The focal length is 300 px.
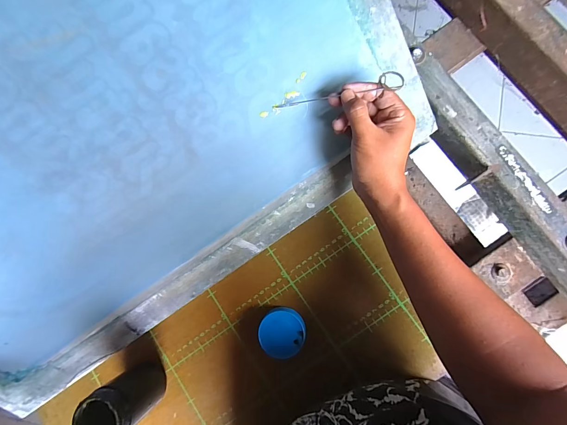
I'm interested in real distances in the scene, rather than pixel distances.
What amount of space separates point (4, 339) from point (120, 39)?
37.5cm

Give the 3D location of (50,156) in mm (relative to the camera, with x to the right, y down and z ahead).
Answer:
(-233, -56, 303)

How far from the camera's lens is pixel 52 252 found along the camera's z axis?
1.119 feet

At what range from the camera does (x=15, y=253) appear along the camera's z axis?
1.097 ft

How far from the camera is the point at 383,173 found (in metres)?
0.306

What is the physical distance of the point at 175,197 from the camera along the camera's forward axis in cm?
34.6

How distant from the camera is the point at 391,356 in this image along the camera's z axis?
1.278ft

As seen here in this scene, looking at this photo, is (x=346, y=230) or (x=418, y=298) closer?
(x=418, y=298)

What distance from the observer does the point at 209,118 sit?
324 mm

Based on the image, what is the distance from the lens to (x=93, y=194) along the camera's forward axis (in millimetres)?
326

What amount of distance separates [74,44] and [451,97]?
1.330 feet

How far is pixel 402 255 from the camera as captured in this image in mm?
320

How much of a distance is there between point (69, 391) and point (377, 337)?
0.445 m

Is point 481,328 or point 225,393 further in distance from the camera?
point 225,393

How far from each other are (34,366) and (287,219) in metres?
0.374

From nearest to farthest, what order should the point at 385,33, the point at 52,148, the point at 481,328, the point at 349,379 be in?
the point at 481,328 → the point at 52,148 → the point at 385,33 → the point at 349,379

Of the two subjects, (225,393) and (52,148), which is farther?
(225,393)

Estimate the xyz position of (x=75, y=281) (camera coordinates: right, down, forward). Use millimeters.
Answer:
(-245, 81, 358)

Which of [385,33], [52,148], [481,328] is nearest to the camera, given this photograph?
[481,328]

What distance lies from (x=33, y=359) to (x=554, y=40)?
0.753m

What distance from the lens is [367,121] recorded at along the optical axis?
300mm

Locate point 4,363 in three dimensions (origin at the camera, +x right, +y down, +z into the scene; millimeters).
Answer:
(-348, 188, 379)
